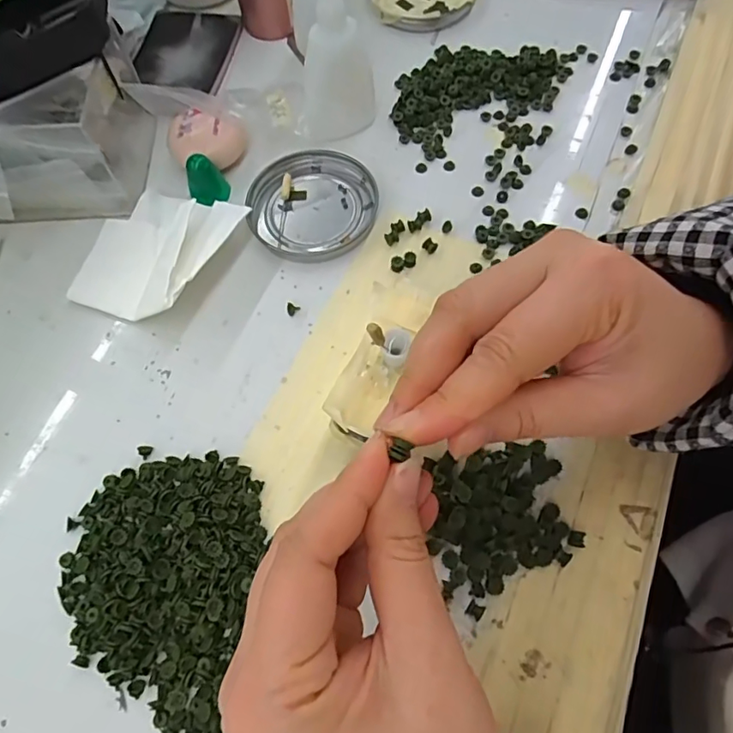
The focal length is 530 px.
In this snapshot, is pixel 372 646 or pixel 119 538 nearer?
pixel 372 646

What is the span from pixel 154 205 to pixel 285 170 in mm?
85

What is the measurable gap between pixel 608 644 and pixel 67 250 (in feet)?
1.182

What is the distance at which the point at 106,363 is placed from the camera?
0.963 feet

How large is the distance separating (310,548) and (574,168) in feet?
0.969

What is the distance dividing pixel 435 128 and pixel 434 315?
224 millimetres

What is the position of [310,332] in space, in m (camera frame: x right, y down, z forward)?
(-0.031, -0.019, 0.295)

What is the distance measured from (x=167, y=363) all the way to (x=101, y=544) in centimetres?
9.8

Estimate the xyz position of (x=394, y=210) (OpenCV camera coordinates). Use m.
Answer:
(0.017, -0.095, 0.323)

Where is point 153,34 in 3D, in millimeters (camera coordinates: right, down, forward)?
(-159, -248, 398)

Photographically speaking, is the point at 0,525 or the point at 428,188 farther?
the point at 428,188

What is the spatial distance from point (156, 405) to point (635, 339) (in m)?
0.230

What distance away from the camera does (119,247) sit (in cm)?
31.7

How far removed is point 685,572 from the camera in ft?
1.136

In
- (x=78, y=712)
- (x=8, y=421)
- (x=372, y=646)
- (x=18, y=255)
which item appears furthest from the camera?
(x=18, y=255)

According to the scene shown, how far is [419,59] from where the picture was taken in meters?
0.383

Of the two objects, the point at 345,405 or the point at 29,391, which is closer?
the point at 345,405

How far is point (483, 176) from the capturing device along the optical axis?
333mm

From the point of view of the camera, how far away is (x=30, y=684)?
231 millimetres

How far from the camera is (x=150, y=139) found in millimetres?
349

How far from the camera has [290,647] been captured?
132 millimetres

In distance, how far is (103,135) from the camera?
35.4 cm

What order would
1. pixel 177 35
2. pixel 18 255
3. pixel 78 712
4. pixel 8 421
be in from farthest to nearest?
pixel 177 35
pixel 18 255
pixel 8 421
pixel 78 712
